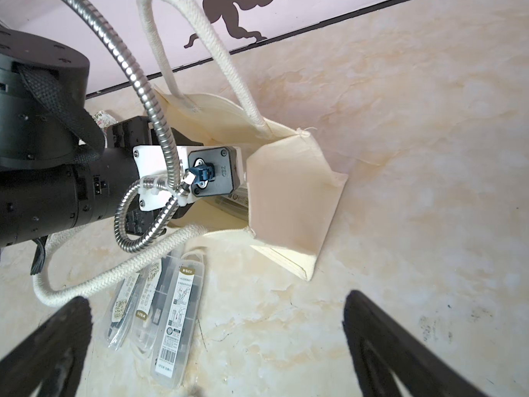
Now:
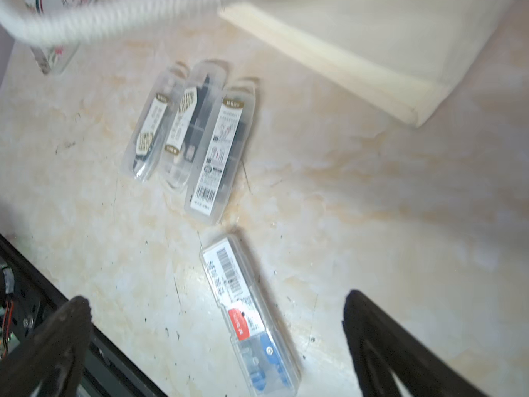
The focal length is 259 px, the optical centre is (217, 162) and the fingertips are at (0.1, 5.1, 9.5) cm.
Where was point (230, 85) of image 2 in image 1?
[186, 254]
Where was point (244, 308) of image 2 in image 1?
out of view
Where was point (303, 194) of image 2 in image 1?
[245, 346]
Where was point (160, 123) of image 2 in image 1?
[133, 291]
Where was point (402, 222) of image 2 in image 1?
[315, 362]
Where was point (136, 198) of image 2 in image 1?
[109, 368]
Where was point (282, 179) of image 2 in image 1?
[228, 333]
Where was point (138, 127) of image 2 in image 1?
[115, 294]
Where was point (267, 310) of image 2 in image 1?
out of view
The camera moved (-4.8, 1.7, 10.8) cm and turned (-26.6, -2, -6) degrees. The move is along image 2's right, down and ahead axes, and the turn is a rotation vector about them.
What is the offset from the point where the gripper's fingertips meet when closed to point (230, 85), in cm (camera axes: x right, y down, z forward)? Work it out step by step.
Match in image 1: (186, 254)
Lens distortion: small, but non-square pixels can throw off triangulation
Estimated depth ~ 28.4 cm
Right of the camera ~ 1.4 cm
Down from the camera ~ -7.8 cm
Offset = (right, down, depth) - fingertips = (1.4, -7.8, 28.4) - (0.1, 5.1, 9.5) = (1.3, -12.9, 18.9) cm
Between the fingers? no
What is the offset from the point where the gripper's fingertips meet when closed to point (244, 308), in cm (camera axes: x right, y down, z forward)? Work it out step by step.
Match in image 1: out of view, so can't triangulate
Estimated depth ~ 22.5 cm
Right of the camera ~ 2.3 cm
Down from the camera ~ 11.8 cm
Offset = (right, down, depth) - fingertips = (2.3, 11.8, 22.5) - (0.1, 5.1, 9.5) = (2.2, 6.7, 13.0) cm
Between the fingers? no
